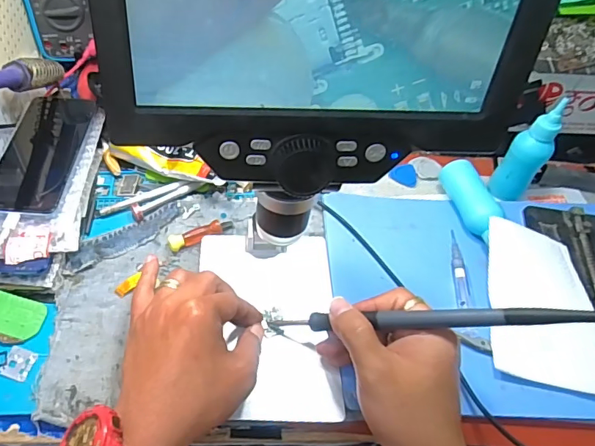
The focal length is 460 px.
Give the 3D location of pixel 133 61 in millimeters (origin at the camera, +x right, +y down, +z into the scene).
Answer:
(-70, -68, 184)

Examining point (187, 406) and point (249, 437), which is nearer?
point (187, 406)

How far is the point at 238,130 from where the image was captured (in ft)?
0.69

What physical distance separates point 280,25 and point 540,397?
0.37 m

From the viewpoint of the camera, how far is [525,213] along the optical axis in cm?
51.1

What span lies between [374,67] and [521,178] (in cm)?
35.5

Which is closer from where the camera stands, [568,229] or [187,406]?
[187,406]

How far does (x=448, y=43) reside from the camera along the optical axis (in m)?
0.20

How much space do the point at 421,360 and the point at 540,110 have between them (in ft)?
1.01

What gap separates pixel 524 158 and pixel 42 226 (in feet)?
1.52

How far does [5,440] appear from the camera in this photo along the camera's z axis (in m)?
0.35

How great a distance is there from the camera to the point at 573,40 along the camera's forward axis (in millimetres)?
472

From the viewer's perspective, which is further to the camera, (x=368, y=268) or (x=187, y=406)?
(x=368, y=268)

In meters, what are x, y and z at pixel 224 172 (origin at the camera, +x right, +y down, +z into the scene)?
(-0.037, -0.025, 0.224)

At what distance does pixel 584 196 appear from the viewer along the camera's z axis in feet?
1.78

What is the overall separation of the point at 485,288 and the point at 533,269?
4.7 cm

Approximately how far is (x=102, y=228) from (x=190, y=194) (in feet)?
0.32

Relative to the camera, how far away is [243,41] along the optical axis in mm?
186

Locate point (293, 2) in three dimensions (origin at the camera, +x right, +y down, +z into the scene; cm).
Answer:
(-0.2, -8.7, 17.9)

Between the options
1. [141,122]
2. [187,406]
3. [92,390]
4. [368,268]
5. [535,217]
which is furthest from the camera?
[535,217]

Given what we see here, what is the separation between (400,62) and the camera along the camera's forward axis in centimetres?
20.0

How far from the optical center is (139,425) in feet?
0.96

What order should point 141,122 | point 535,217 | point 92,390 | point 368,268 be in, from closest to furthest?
point 141,122
point 92,390
point 368,268
point 535,217
